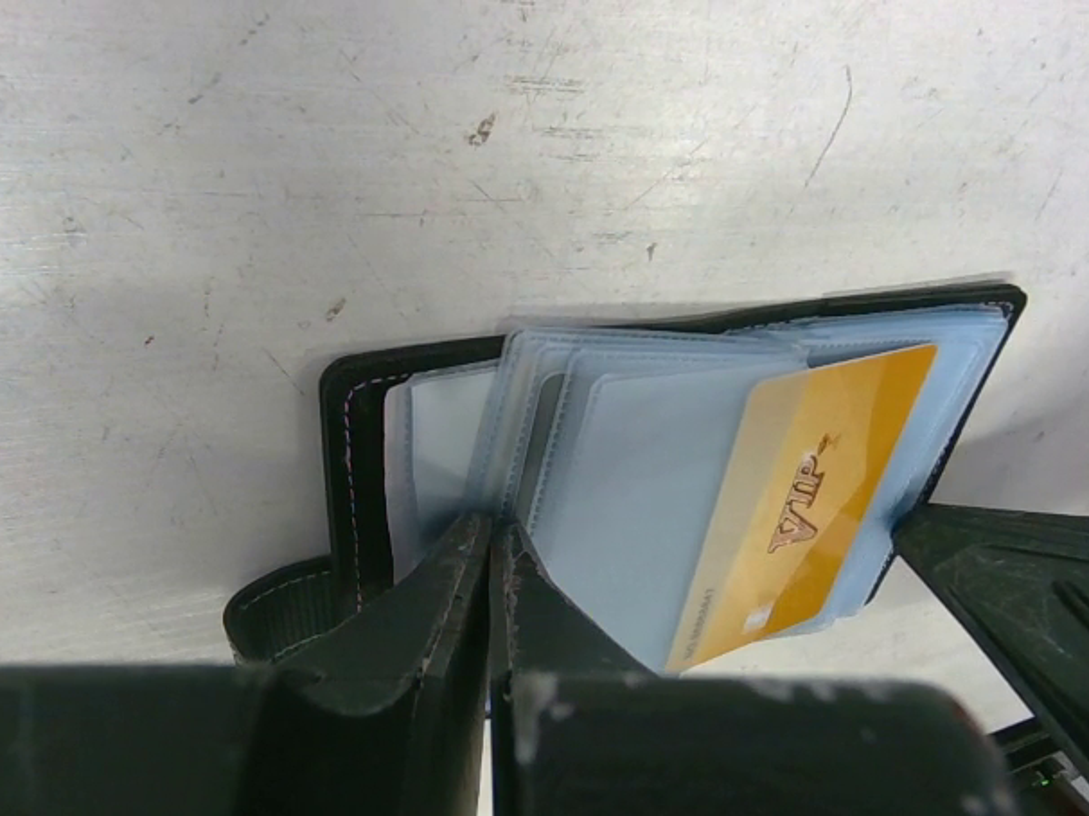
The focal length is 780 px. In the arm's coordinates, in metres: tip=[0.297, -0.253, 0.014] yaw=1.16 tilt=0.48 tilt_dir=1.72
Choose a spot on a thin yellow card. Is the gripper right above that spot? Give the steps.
Thin yellow card: pixel (825, 414)
Where the gripper would land: (477, 507)
Error right in the picture: about 0.074 m
Error up in the picture: about 0.010 m
Picture right, in the arm's axes = (cos(yaw), sin(yaw)) = (cos(1.16), sin(1.16)) = (0.399, 0.917)
Picture up, in the arm's axes = (-sin(yaw), cos(yaw)) = (-0.917, 0.399)
Move = error right * picture right + error up * picture up = 0.074 * (0.399, 0.917) + 0.010 * (-0.917, 0.399) = (0.020, 0.072) m
Goal = tip + move = (0.297, -0.253) + (0.020, 0.072) = (0.317, -0.181) m
Length of the move = sqrt(0.020^2 + 0.072^2) = 0.075 m
Lined up (within 0.02 m)? 0.075 >= 0.02, so no
